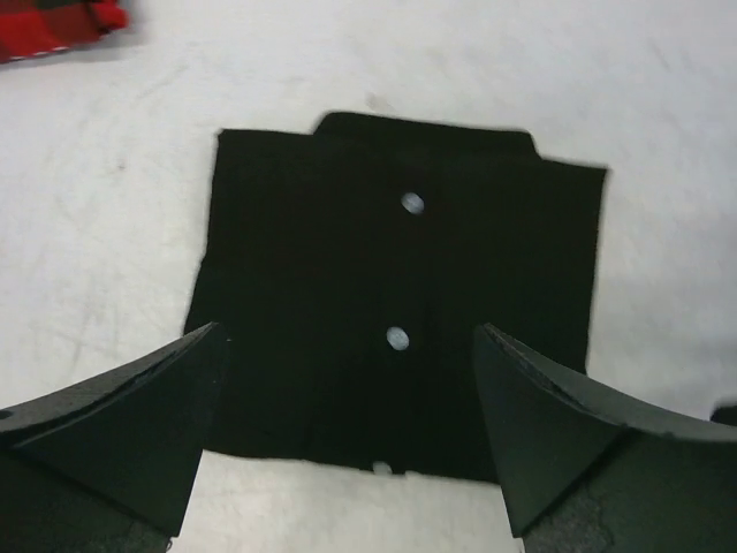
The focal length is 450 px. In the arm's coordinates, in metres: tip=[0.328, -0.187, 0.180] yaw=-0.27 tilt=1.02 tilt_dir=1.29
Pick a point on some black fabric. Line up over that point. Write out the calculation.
Black fabric: at (318, 262)
Going straight down, the gripper lands at: (356, 338)
Error right in the picture ≈ -0.025 m
Error up in the picture ≈ 0.050 m
Picture right, in the arm's axes = (cos(yaw), sin(yaw)) = (cos(-0.27), sin(-0.27)) = (0.964, -0.267)
Picture up, in the arm's axes = (-sin(yaw), cos(yaw)) = (0.267, 0.964)
Move = error right · picture right + error up · picture up = -0.025 · (0.964, -0.267) + 0.050 · (0.267, 0.964) = (-0.011, 0.055) m
Goal = tip + move = (0.328, -0.187) + (-0.011, 0.055) = (0.317, -0.132) m
Length of the move = √((-0.011)² + 0.055²) = 0.056 m
Lined up already (within 0.02 m)? 0.056 ≥ 0.02, so no
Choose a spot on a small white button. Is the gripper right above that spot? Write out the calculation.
Small white button: at (412, 202)
Going straight down, the gripper lands at: (356, 338)
Error right in the picture ≈ 0.037 m
Error up in the picture ≈ 0.091 m
Picture right, in the arm's axes = (cos(yaw), sin(yaw)) = (cos(-0.27), sin(-0.27)) = (0.964, -0.267)
Picture up, in the arm's axes = (-sin(yaw), cos(yaw)) = (0.267, 0.964)
Move = error right · picture right + error up · picture up = 0.037 · (0.964, -0.267) + 0.091 · (0.267, 0.964) = (0.060, 0.078) m
Goal = tip + move = (0.328, -0.187) + (0.060, 0.078) = (0.388, -0.109) m
Length of the move = √(0.060² + 0.078²) = 0.098 m
Lined up (within 0.02 m)? 0.098 ≥ 0.02, so no
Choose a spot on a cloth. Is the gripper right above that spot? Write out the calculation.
Cloth: at (35, 25)
Going straight down, the gripper lands at: (356, 338)
Error right in the picture ≈ -0.219 m
Error up in the picture ≈ 0.208 m
Picture right, in the arm's axes = (cos(yaw), sin(yaw)) = (cos(-0.27), sin(-0.27)) = (0.964, -0.267)
Picture up, in the arm's axes = (-sin(yaw), cos(yaw)) = (0.267, 0.964)
Move = error right · picture right + error up · picture up = -0.219 · (0.964, -0.267) + 0.208 · (0.267, 0.964) = (-0.156, 0.259) m
Goal = tip + move = (0.328, -0.187) + (-0.156, 0.259) = (0.172, 0.072) m
Length of the move = √((-0.156)² + 0.259²) = 0.302 m
Lined up (within 0.02 m)? 0.302 ≥ 0.02, so no
